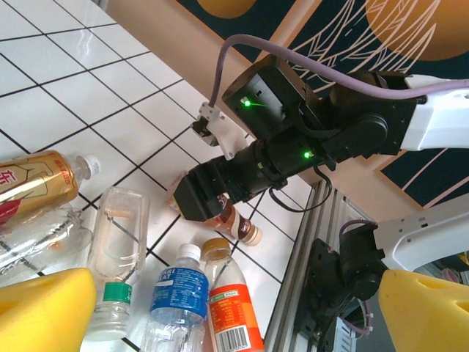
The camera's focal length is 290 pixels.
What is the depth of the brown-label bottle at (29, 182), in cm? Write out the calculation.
Actual size ~ 6.1 cm
Edges: (20, 157), (40, 212)
Size in pixels = sqrt((40 - 20)**2 + (212 - 157)**2) = 59 px
Depth = focal length * actual size / size in pixels = 290 * 6.1 / 59 = 30.0 cm
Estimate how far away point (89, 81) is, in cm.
51.2
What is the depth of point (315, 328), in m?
0.439
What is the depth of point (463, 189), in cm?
63.5
